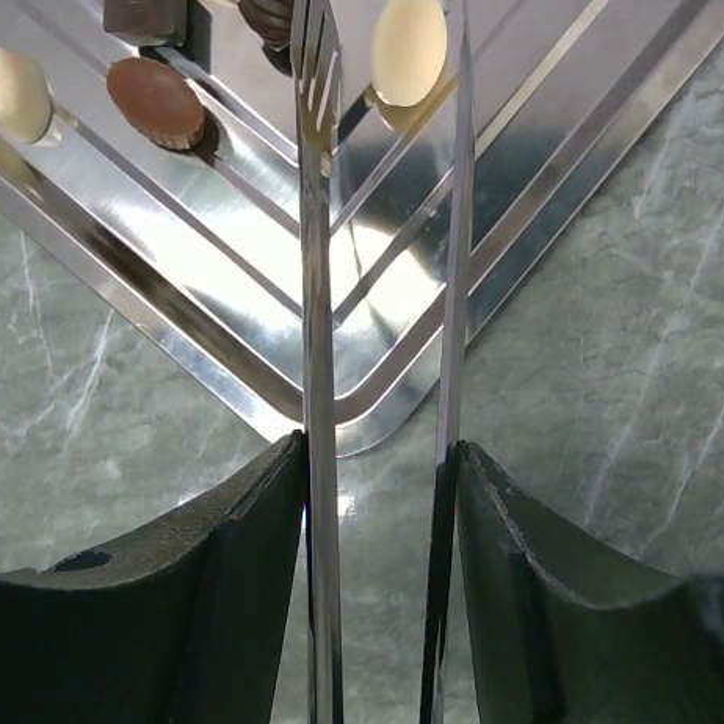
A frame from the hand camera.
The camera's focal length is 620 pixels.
Prompt: Could a parallel gripper set to 10 mm close around the chocolate @ <154, 97>?
Response: no

Prompt: Find the depth of the ridged steel tray. Use mm.
Response: 236 mm

